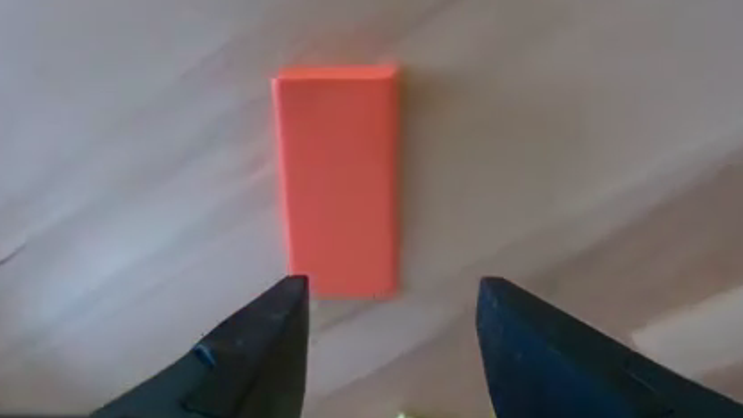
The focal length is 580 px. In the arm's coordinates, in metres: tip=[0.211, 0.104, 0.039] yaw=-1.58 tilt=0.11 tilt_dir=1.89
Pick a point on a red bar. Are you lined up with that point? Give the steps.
Red bar: pixel (338, 177)
Going straight down, the gripper lands at: (408, 199)
Gap right in the picture ≈ -0.018 m
Gap up in the picture ≈ 0.010 m
Picture right, in the arm's axes = (cos(yaw), sin(yaw)) = (cos(-1.58), sin(-1.58)) = (-0.009, -1.000)
Picture up, in the arm's axes = (-sin(yaw), cos(yaw)) = (1.000, -0.009)
Move = gap right · picture right + gap up · picture up = -0.018 · (-0.009, -1.000) + 0.010 · (1.000, -0.009) = (0.010, 0.018) m
Target = tip + move = (0.211, 0.104) + (0.010, 0.018) = (0.221, 0.122) m
Length of the move = √(0.010² + 0.018²) = 0.021 m
Lined up (within 0.02 m)? 0.021 ≥ 0.02, so no
